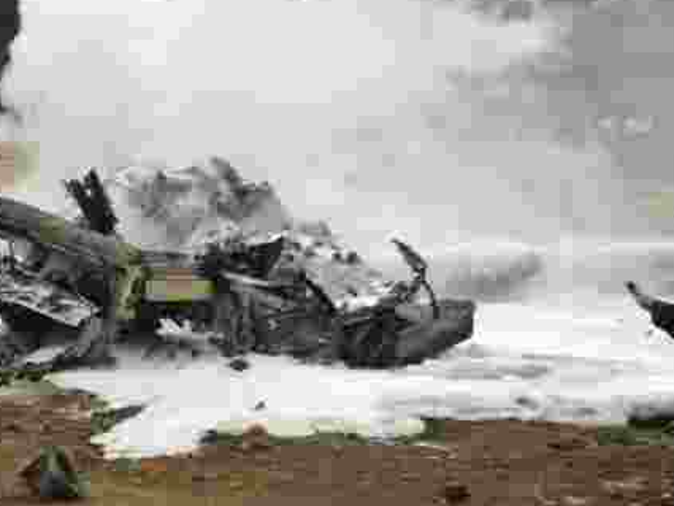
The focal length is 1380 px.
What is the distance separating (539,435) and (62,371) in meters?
3.59

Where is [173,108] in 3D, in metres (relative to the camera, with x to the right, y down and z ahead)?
(-1.90, -1.68, 15.87)

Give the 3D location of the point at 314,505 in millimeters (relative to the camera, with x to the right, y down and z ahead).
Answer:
(-107, 1175, 6463)

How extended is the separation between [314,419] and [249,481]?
1.41 m

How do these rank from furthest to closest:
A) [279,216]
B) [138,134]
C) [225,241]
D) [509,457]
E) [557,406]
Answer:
[138,134], [279,216], [225,241], [557,406], [509,457]

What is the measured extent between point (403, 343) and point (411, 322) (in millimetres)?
284

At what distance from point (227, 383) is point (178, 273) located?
1.62 m

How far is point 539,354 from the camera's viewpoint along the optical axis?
425 inches

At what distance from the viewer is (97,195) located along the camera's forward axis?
1162cm

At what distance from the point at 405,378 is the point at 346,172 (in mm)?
7975

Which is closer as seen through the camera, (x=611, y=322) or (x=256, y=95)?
(x=611, y=322)

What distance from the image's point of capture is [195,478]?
7.02 m

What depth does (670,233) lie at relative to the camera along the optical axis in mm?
20849

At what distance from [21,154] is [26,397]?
38.5ft

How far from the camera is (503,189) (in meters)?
20.0

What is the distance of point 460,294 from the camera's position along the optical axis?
1454 centimetres

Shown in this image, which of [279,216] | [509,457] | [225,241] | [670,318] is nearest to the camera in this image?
[670,318]

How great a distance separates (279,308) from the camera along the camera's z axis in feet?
34.1

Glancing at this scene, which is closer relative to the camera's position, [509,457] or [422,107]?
[509,457]

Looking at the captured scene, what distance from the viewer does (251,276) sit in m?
10.9

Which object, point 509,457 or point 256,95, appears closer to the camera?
point 509,457

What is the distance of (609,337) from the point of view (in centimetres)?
1166

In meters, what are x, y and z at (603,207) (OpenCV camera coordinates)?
(4.26, -0.75, 22.55)
